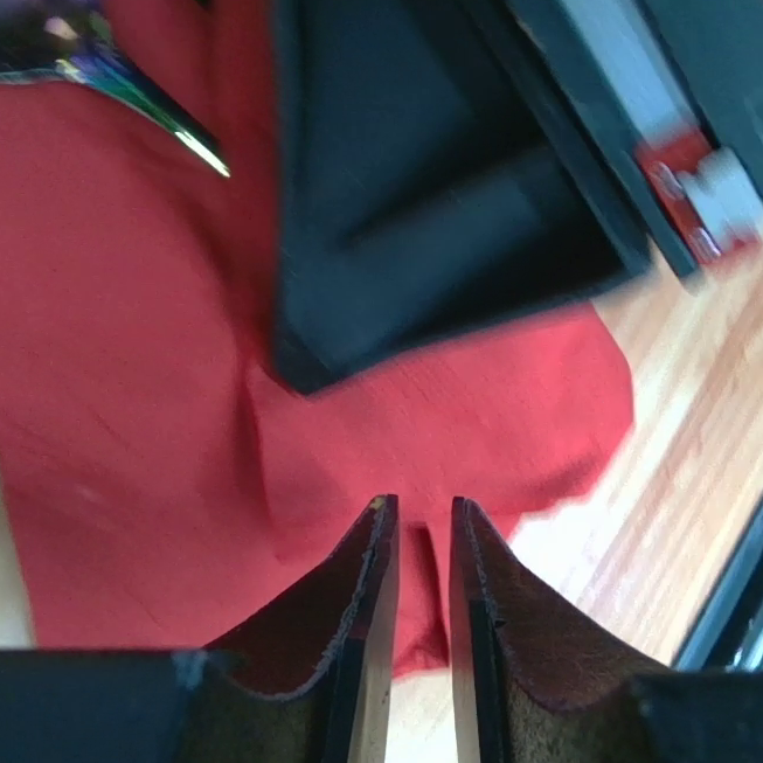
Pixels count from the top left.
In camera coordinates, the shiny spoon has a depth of 12.0 cm.
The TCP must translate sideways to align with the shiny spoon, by 6.7 cm to the left.
